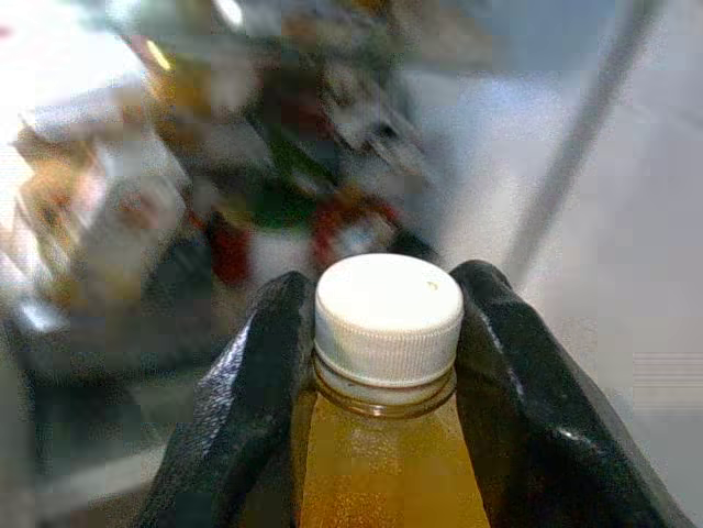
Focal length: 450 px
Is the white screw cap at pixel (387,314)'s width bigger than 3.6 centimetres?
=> No.
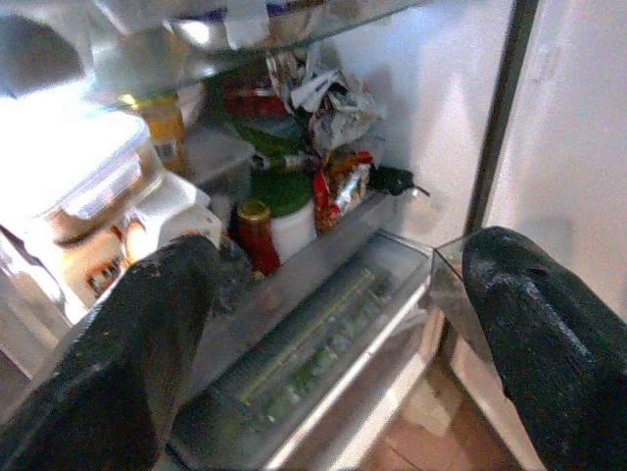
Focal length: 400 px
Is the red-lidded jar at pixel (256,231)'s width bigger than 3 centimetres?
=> Yes.
